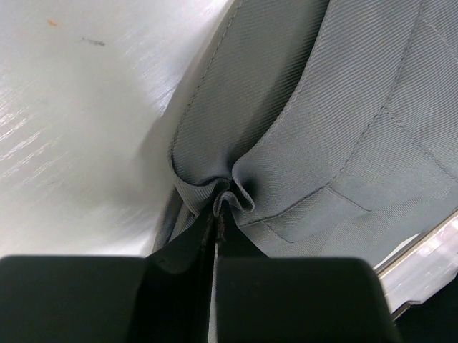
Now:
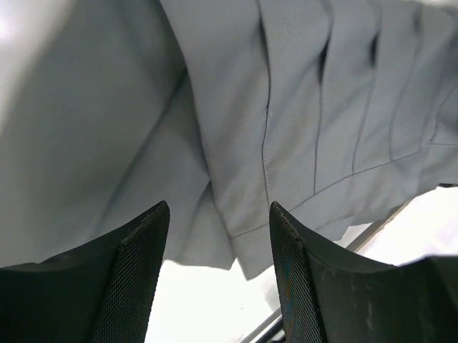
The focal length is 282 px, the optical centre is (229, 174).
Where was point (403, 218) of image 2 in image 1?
hidden
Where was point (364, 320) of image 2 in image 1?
on the gripper
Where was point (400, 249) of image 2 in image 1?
hidden
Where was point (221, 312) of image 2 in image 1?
out of view
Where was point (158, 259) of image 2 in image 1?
on the gripper
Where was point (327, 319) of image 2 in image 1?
on the gripper
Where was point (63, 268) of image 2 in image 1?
on the gripper
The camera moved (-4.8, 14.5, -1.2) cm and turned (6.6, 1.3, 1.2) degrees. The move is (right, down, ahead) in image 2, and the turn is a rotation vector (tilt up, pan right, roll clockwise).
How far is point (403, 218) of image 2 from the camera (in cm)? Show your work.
Match in image 1: hidden, so can't triangulate
Depth: about 40.2 cm
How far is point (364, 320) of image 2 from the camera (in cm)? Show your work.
Match in image 1: it moves with the camera, so can't triangulate
Depth: about 5.1 cm
